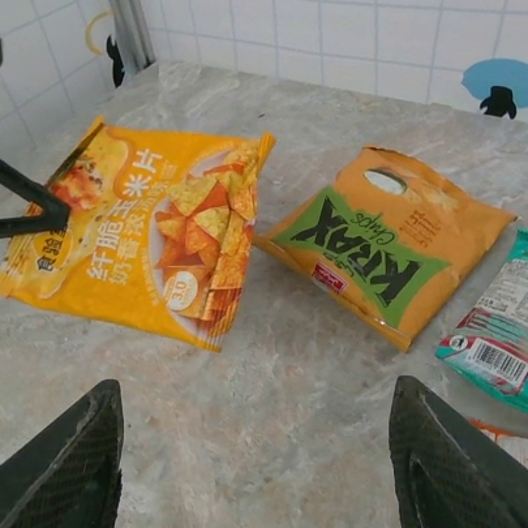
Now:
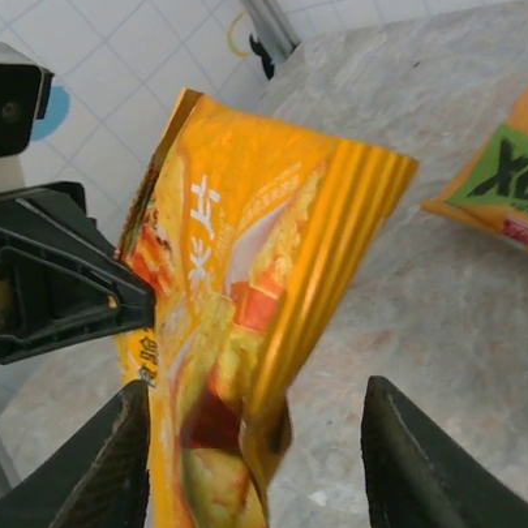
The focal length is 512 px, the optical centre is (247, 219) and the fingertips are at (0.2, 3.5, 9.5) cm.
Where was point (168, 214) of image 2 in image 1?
[108, 164]
